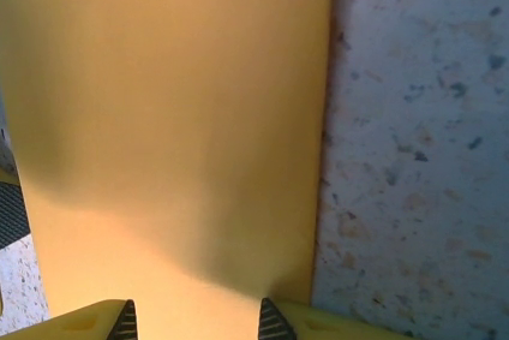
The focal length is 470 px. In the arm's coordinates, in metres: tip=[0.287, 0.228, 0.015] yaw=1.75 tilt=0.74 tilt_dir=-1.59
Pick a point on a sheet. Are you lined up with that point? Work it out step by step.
Sheet: pixel (168, 35)
Going straight down, the gripper lands at: (227, 302)
Offset right in the picture ~ -0.014 m
Offset up in the picture ~ 0.054 m
Picture right, in the arm's axes = (cos(yaw), sin(yaw)) = (cos(1.75), sin(1.75)) = (-0.178, 0.984)
Picture up, in the arm's axes = (-sin(yaw), cos(yaw)) = (-0.984, -0.178)
Move = offset right * picture right + offset up * picture up = -0.014 * (-0.178, 0.984) + 0.054 * (-0.984, -0.178) = (-0.051, -0.023) m
New position = tip + move = (0.287, 0.228) + (-0.051, -0.023) = (0.236, 0.205) m
Length of the move = sqrt((-0.051)**2 + (-0.023)**2) = 0.056 m
Lined up (within 0.02 m)? 0.056 >= 0.02, so no
